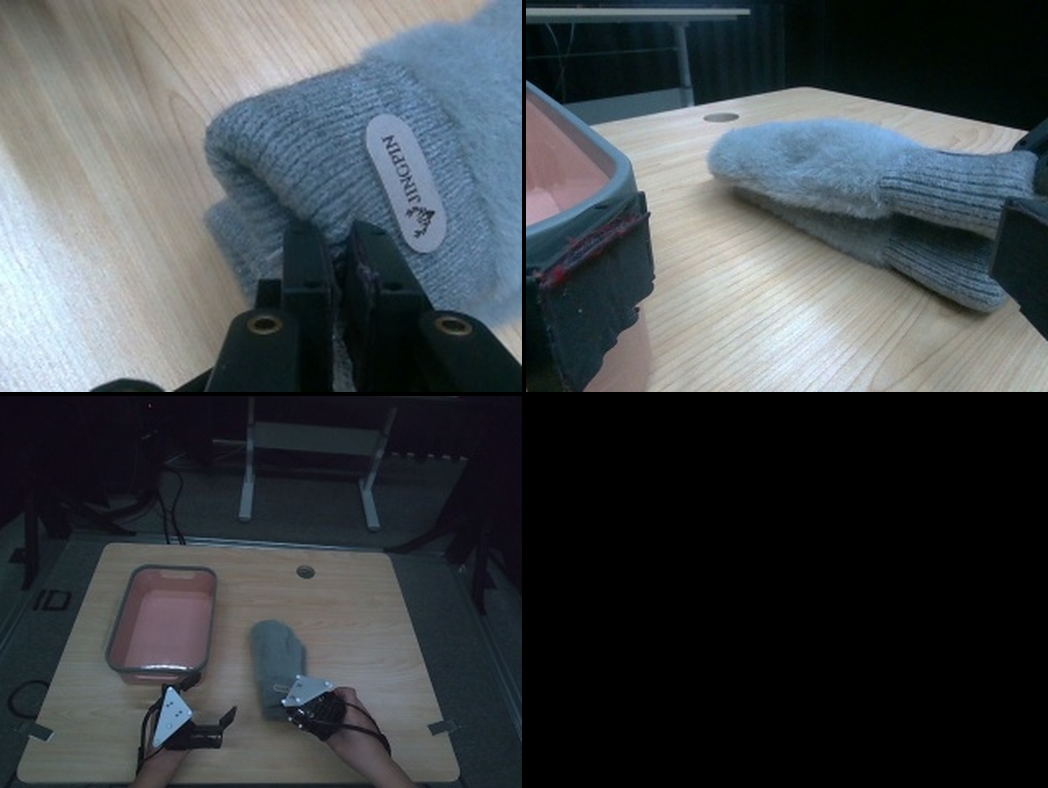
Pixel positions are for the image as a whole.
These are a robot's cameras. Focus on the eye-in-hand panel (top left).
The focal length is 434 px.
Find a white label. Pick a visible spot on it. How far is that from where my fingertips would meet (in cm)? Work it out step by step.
Where the fingertips would meet: pixel (323, 271), depth ≈ 11.2 cm
White label: pixel (407, 182), depth ≈ 10.7 cm
Forward = object depth − fingertip depth = 10.7 − 11.2 = -0.5 cm
Right of the fingertips ≈ 2.0 cm
Down from the fingertips ≈ -2.2 cm
Total distance = √(forward² + right² + down²) = √((-0.5)² + 2.0² + (-2.2)²) = 3.0 cm
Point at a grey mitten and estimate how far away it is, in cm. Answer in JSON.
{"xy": [467, 169], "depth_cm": 11.9}
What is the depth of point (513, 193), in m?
0.13
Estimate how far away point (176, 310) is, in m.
0.15
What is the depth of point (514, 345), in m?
0.18
